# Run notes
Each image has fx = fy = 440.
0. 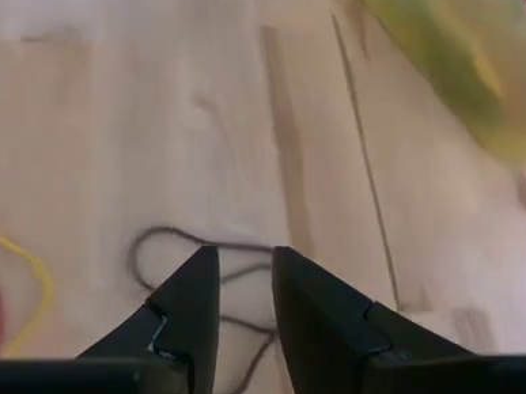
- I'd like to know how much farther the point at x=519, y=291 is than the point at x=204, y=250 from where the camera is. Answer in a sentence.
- My estimate is 4.6 inches.
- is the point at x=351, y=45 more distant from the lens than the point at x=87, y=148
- Yes.
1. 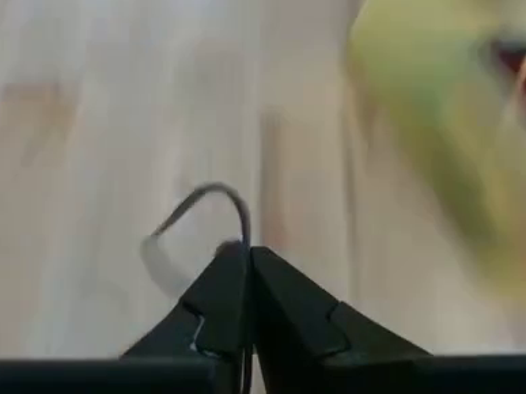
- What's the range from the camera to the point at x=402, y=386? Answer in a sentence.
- The camera is 1.7 inches from the point at x=402, y=386.
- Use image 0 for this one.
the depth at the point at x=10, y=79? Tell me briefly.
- Close to 7.7 inches.
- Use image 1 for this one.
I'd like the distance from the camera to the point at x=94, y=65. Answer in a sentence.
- I'd estimate 8.1 inches.
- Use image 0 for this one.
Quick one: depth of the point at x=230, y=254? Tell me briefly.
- About 7.5 inches.
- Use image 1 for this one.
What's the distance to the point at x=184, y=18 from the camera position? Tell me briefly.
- Depth: 9.2 inches.
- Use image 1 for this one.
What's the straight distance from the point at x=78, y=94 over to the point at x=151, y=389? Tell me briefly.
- Somewhere around 7.5 inches.
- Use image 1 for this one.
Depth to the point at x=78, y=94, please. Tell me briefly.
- 7.8 inches or so.
